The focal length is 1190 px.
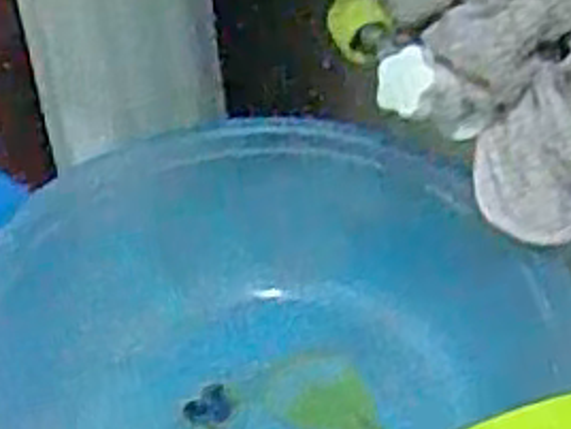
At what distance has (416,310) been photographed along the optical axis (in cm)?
70.9

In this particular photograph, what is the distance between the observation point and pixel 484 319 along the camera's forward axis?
0.702m

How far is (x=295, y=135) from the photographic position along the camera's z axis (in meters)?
0.688

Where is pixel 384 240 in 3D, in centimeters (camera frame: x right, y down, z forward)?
(5.8, 1.5, 70.1)

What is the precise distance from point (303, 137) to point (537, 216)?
0.486 feet

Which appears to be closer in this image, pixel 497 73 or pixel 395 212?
pixel 497 73

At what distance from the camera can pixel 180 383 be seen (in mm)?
729

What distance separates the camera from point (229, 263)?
718 millimetres

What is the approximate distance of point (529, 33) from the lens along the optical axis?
57.9 cm

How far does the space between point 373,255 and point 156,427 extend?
171 millimetres

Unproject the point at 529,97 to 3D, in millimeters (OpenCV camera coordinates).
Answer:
(123, -59, 601)

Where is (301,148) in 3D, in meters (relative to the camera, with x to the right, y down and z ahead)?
(0.009, -0.038, 0.689)

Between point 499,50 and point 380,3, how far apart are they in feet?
0.295

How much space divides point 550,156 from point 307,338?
0.197 meters

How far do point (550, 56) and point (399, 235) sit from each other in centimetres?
15.0

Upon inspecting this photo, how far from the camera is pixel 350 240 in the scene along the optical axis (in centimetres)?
70.5

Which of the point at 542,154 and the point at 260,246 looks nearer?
the point at 542,154

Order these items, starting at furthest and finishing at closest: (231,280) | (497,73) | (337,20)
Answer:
1. (231,280)
2. (337,20)
3. (497,73)

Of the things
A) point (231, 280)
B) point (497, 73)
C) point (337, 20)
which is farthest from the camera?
point (231, 280)

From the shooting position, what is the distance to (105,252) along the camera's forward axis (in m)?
0.730

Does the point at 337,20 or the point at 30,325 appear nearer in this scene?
the point at 337,20

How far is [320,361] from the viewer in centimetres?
72.2

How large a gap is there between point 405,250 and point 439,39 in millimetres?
140
